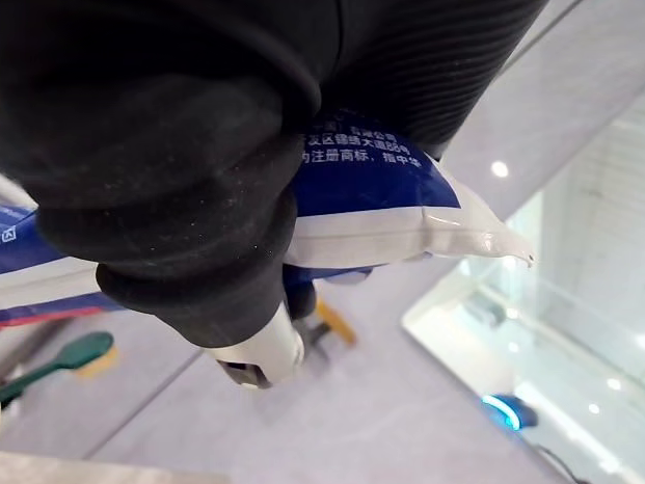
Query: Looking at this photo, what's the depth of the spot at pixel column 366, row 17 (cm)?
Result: 6.9
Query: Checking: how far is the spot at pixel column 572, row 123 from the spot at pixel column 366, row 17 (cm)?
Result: 77.7
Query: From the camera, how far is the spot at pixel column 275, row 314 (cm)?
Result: 8.1
